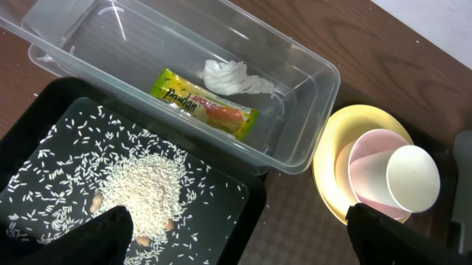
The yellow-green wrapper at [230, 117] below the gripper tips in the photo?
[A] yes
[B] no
[B] no
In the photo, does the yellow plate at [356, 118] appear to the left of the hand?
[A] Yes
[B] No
[B] No
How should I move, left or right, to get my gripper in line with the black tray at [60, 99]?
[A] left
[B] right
[A] left
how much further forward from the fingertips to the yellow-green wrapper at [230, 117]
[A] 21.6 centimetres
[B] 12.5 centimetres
[A] 21.6 centimetres
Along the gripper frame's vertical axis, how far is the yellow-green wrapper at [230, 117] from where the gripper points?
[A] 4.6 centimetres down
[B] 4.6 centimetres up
[A] 4.6 centimetres down
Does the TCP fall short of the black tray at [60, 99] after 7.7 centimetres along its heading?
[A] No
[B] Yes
[B] Yes
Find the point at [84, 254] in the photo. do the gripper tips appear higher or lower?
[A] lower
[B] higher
[B] higher
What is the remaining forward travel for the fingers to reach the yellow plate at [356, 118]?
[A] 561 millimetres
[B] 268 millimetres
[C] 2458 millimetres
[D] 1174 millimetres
[B] 268 millimetres
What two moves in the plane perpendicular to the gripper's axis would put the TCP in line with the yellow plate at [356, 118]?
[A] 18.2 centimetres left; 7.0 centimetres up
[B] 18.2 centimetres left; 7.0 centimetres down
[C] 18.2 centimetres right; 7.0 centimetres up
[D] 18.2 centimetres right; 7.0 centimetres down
[D] 18.2 centimetres right; 7.0 centimetres down
